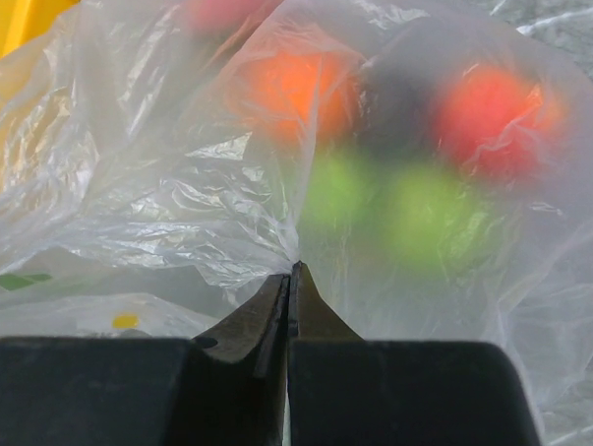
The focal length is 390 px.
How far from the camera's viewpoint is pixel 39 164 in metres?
0.284

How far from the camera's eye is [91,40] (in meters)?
0.292

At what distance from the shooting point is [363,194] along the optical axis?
0.304m

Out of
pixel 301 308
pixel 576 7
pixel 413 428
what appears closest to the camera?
pixel 413 428

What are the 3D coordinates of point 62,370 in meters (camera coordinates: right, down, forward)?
(-0.020, 0.012, 0.033)

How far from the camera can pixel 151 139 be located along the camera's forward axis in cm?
29.4

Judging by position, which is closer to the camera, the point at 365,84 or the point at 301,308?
the point at 301,308

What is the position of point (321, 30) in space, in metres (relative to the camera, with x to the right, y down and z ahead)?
(0.019, -0.147, 0.292)

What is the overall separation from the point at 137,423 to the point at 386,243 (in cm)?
28.8

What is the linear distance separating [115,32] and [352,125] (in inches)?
7.64

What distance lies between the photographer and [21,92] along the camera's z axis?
28.2 centimetres

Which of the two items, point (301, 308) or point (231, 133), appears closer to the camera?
point (301, 308)

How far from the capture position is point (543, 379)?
31.3 centimetres

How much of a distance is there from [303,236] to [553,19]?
0.832 ft

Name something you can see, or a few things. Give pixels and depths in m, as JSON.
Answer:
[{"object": "orange fruit", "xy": [298, 88], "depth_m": 0.294}, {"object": "plastic bag", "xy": [180, 157], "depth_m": 0.288}]

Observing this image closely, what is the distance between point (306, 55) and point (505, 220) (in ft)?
0.659

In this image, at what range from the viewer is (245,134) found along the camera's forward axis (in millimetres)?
293

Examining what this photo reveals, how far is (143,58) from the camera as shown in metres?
0.295
